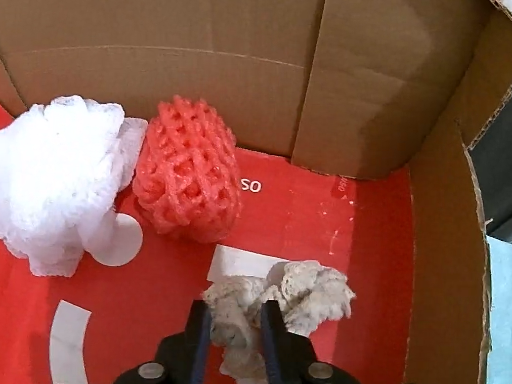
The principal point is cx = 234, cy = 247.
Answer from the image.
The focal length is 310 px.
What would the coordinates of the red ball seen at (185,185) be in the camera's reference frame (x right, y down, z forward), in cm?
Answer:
-1.8, -1.7, 11.8
